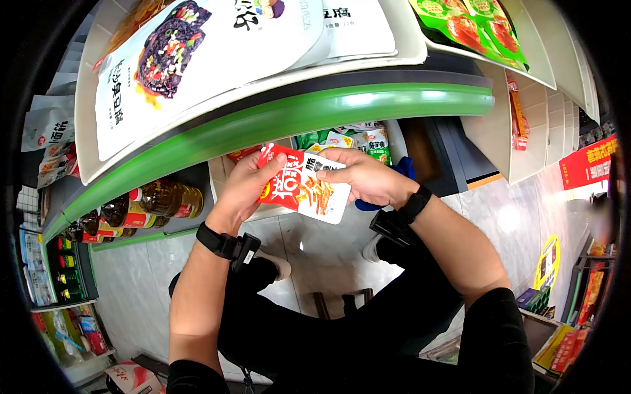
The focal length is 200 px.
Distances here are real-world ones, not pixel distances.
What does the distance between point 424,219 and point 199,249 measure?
32.2cm

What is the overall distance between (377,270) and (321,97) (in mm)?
714

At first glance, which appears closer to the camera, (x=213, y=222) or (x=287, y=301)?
(x=213, y=222)

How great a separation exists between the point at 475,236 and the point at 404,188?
0.413 ft

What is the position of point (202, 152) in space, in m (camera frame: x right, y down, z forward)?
(-0.119, -0.047, 0.187)

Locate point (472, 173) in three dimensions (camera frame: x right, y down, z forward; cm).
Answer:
(34.5, -5.2, 34.3)

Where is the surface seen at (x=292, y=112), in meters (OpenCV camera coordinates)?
(-0.021, -0.079, 0.176)

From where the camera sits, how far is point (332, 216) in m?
0.302

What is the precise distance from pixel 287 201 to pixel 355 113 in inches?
6.18

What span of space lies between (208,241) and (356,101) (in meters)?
0.249

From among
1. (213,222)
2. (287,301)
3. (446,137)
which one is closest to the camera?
(213,222)

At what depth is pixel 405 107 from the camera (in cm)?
18.4

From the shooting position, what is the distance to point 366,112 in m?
0.186

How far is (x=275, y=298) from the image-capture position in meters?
0.722

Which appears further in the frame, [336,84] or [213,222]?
[213,222]

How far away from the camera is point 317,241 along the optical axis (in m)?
0.750

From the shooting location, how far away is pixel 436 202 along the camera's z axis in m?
0.238

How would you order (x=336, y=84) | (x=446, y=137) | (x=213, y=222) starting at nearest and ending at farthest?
(x=336, y=84) → (x=213, y=222) → (x=446, y=137)

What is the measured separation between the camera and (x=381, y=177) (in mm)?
256

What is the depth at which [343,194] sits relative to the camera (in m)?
0.305

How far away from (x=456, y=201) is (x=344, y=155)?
742mm

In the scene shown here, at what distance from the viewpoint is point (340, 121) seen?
0.192 m
